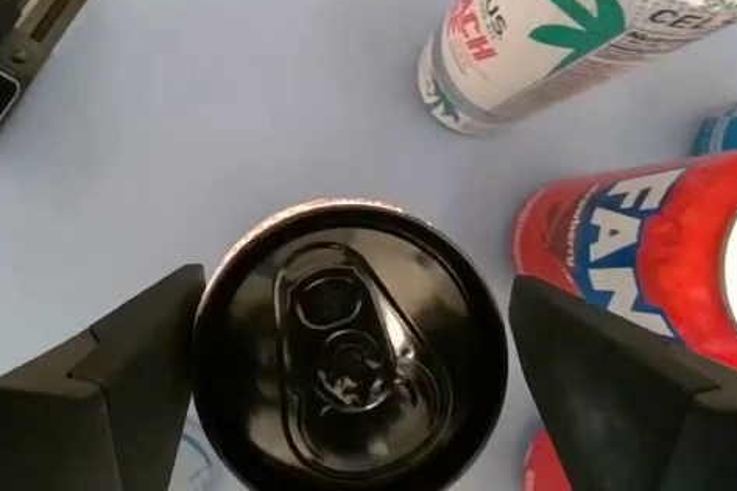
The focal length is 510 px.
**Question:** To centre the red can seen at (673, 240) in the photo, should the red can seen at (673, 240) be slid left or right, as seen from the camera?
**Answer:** left

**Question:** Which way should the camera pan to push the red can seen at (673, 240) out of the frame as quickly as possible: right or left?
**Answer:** left

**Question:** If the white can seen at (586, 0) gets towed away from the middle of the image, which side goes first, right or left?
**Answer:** right

